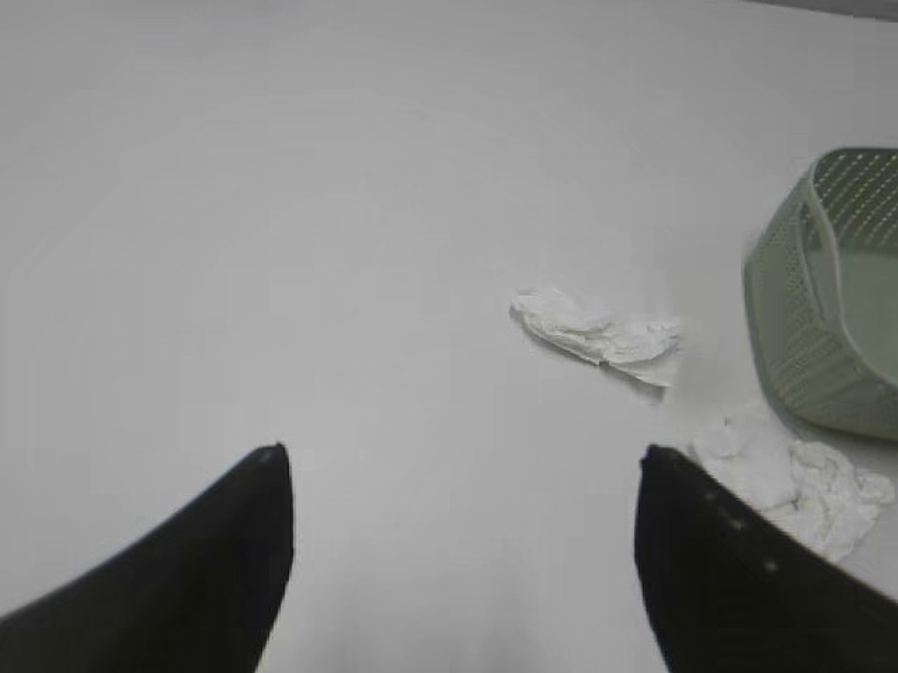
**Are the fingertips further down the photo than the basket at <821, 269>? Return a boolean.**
True

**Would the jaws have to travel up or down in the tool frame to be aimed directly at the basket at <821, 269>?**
Down

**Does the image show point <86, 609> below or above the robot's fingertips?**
Below

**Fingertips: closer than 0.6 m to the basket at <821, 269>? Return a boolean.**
True

